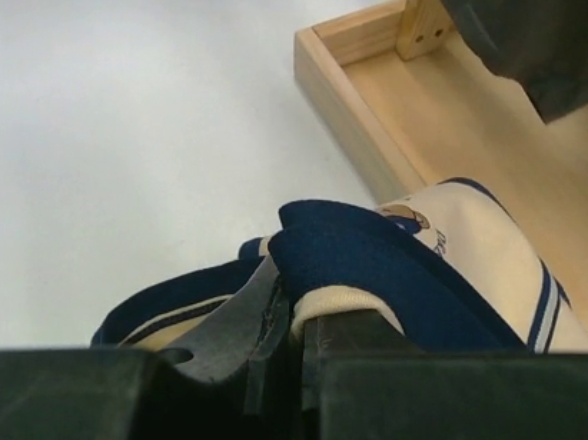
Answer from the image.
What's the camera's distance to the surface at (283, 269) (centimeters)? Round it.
about 11 centimeters
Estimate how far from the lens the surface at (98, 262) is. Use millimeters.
about 412 millimeters
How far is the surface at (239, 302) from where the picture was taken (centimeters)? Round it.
about 10 centimeters
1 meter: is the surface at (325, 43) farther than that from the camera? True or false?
false
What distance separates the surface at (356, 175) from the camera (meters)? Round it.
about 0.45 meters
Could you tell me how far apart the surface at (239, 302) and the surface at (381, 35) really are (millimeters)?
about 431 millimeters
